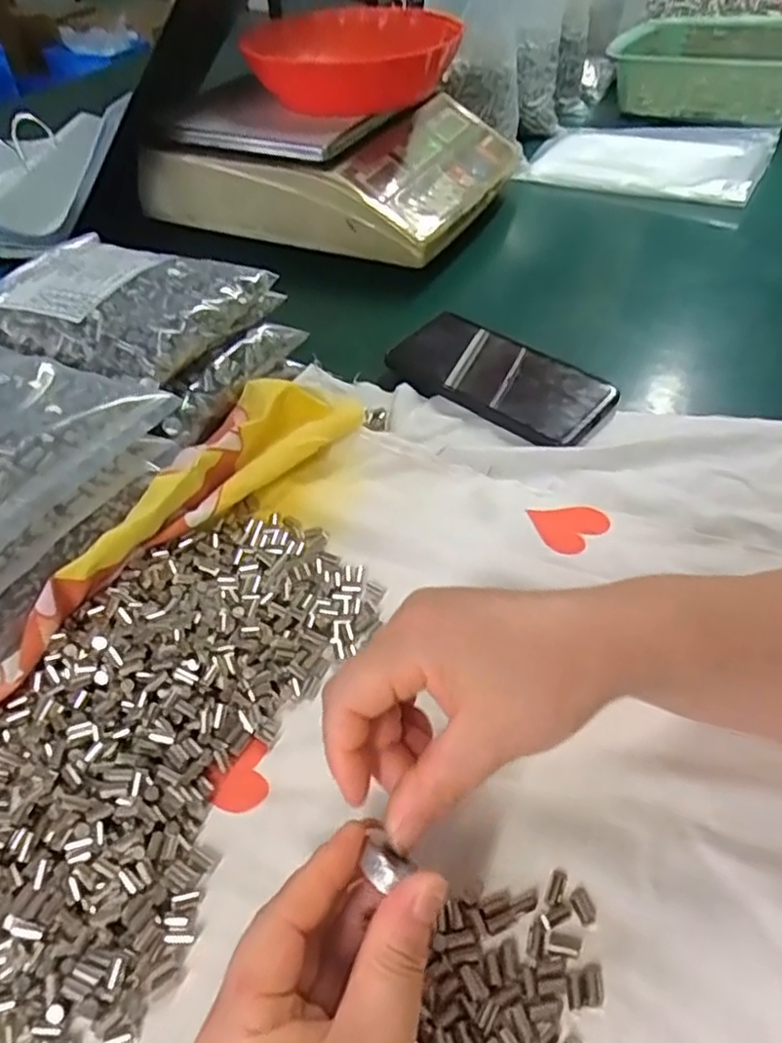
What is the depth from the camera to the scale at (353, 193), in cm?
69.8
